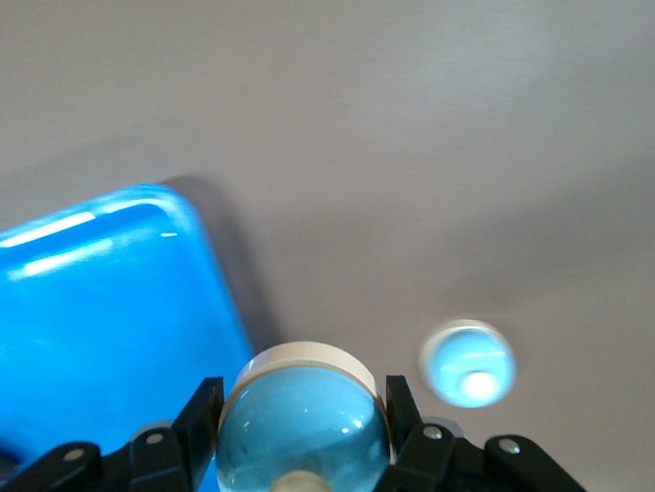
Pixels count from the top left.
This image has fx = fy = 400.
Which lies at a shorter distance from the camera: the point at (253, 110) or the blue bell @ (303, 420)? the blue bell @ (303, 420)
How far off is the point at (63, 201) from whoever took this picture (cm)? approx. 31.1cm
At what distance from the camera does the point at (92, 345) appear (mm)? approx. 334mm
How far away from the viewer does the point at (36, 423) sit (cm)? approx. 35.5cm
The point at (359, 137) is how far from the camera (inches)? approx. 11.2in
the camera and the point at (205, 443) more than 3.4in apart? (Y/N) Y
